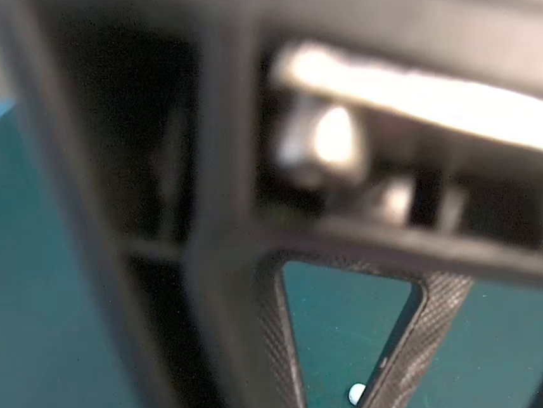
What's the camera depth reading for the surface at (x=426, y=304), in cm? Number only.

9.4

How far does the camera sit from the surface at (x=26, y=322), in cm? Number only.

38.5

I'm wondering how far the surface at (x=26, y=322) is from the surface at (x=23, y=381). [cm] Number only.

5.1

What is the distance between the surface at (x=21, y=404) and the surface at (x=426, y=304), measured point to point, in cm? Number only.

33.7

If I'm looking through this camera, how far away is the surface at (x=21, y=404), in cm? Number only.

33.4

I'd like the distance from the camera to the surface at (x=23, y=381). [cm] Number only.

34.7

